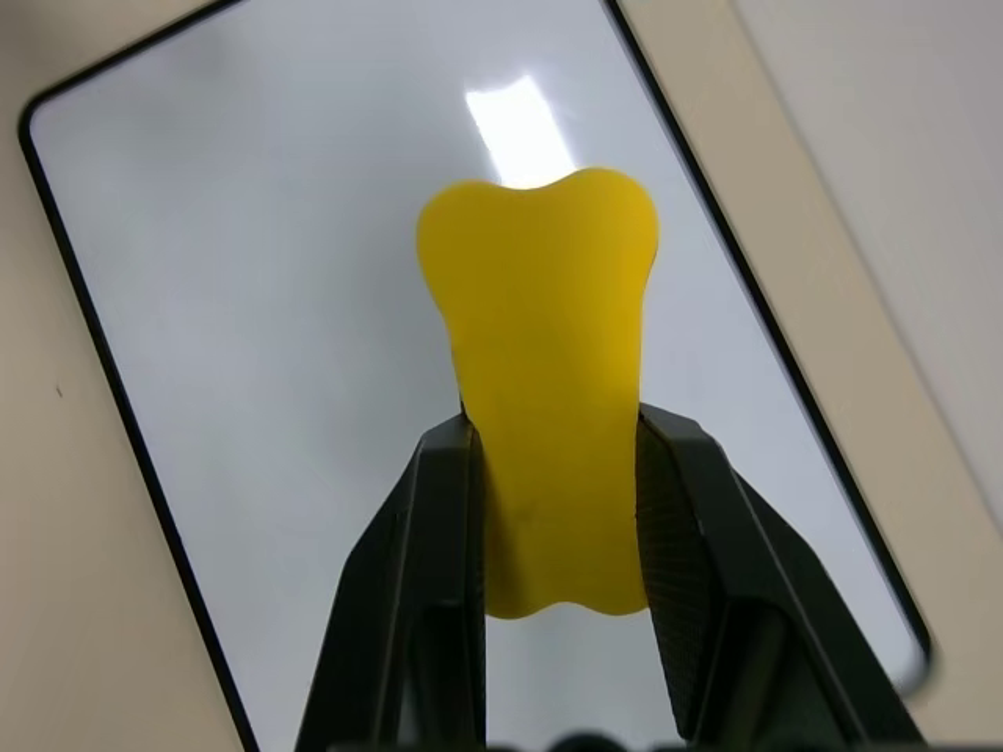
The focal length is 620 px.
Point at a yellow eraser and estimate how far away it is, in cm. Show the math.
Position in the image: (539, 312)
Opposite edges: (536, 188), (548, 605)
Span in the image = sqrt((548 - 536)^2 + (605 - 188)^2) = 417 px
Real span: about 6.4 cm
Distance from the camera = focal length * real span / span in the image = 620 * 6.4 / 417 = 9.5 cm
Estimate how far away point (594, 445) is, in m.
0.092
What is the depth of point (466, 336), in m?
0.094
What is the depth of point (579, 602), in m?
0.096
